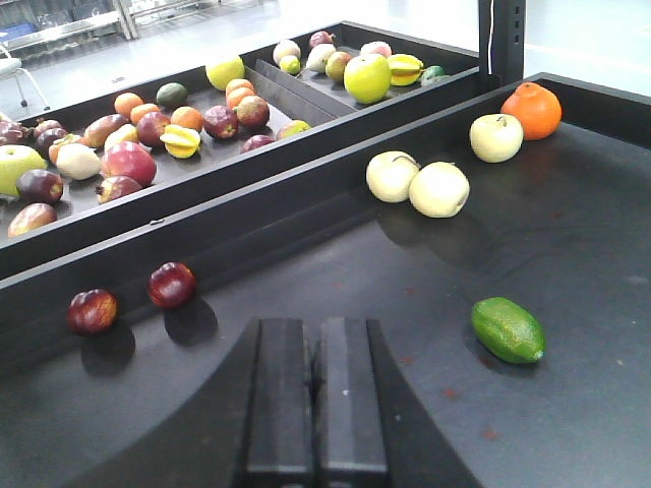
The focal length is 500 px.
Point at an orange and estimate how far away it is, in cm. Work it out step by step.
Position in the image: (532, 104)
Endpoints: (516, 89), (552, 132)
Span in pixels = sqrt((552 - 516)^2 + (132 - 89)^2) = 56 px
Actual span: about 9.6 cm
Depth = focal length * actual span / span in pixels = 500 * 9.6 / 56 = 85.7 cm
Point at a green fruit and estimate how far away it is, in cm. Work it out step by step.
Position in the image: (507, 329)
Endpoints: (489, 349), (527, 311)
Span in pixels = sqrt((527 - 489)^2 + (349 - 311)^2) = 54 px
Actual span: about 5.5 cm
Depth = focal length * actual span / span in pixels = 500 * 5.5 / 54 = 50.9 cm
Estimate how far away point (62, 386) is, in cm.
62.0
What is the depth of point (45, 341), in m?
0.699
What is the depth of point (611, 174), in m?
0.764
